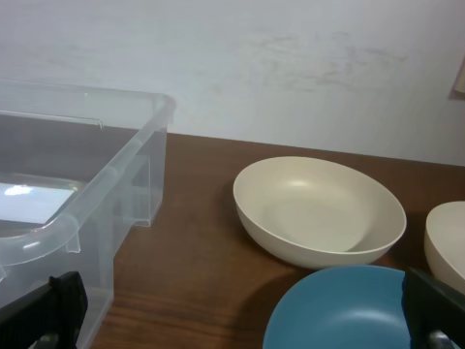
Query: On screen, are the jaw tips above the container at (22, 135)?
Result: no
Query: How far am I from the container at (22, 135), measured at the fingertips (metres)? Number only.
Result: 0.435
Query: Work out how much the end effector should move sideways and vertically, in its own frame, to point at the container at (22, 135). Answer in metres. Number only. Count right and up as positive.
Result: -0.286, -0.055
